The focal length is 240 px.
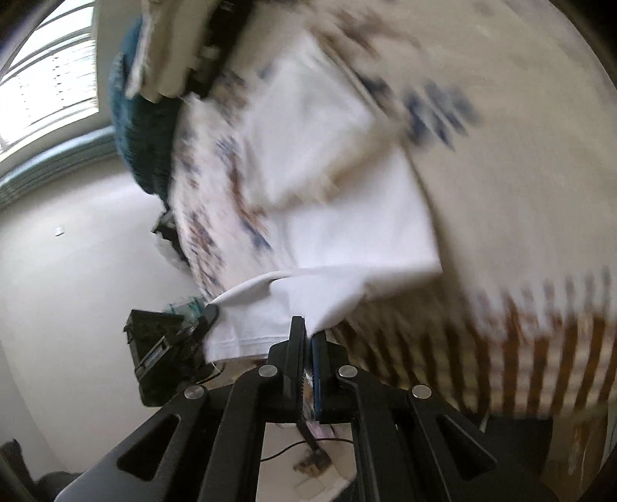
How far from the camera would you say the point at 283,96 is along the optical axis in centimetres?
25.6

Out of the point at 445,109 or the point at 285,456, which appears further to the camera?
the point at 285,456

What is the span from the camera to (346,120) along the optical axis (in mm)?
200

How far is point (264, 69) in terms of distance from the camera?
0.885 ft

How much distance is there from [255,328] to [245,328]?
0.01 meters

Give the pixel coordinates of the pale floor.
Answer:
(77, 251)

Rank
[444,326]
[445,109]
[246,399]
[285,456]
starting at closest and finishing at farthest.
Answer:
[246,399]
[445,109]
[444,326]
[285,456]

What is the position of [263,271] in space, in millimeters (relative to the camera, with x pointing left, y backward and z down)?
(82, -441, 20)

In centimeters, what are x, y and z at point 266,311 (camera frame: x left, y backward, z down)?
(2.6, -15.1, 3.3)

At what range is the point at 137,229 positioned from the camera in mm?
1802

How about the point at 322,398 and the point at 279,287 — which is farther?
the point at 279,287

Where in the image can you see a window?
(46,77)

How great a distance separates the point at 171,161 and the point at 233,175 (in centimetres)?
66.4

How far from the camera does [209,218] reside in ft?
1.98

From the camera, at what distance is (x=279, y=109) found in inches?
10.63

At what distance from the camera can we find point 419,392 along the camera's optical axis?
0.205 feet

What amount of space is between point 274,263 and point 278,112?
0.776 feet

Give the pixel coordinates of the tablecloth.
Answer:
(521, 193)

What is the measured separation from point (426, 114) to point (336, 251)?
0.17 metres

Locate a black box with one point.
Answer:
[162,355]

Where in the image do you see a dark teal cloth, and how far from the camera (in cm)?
(139, 128), 57.8 cm

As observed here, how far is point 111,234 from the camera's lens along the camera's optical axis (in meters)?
1.64
